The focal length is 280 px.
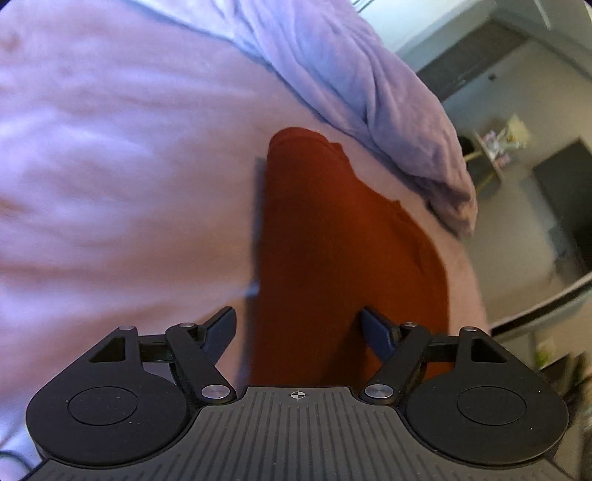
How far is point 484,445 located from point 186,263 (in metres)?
0.15

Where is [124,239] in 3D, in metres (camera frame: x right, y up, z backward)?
(-0.091, 0.004, -0.124)

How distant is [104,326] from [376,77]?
0.47 metres

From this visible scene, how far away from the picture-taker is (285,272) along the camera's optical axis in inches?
6.11

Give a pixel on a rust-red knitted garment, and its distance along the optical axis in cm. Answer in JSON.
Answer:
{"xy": [332, 237], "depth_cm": 16.8}

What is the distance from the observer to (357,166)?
355 millimetres

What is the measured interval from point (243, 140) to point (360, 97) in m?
0.27

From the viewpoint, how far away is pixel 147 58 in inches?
7.97

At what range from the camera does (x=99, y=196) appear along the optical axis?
4.90 inches

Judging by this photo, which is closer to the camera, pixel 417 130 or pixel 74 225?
pixel 74 225

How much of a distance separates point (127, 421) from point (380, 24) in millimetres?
2253

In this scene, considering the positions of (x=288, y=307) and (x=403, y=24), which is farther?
(x=403, y=24)

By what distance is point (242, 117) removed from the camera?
0.25 metres

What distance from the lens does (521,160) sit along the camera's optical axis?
5.489 ft

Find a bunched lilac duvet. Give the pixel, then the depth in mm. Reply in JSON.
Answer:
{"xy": [362, 93], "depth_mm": 393}

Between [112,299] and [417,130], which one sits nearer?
[112,299]

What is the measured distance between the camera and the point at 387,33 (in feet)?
4.97

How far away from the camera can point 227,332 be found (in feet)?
0.40

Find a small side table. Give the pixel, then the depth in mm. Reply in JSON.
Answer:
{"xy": [489, 154], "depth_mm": 1662}

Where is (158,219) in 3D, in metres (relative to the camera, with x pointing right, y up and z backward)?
(-0.080, 0.015, -0.143)

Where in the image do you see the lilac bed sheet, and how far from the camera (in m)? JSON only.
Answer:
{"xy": [111, 185], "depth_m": 0.132}
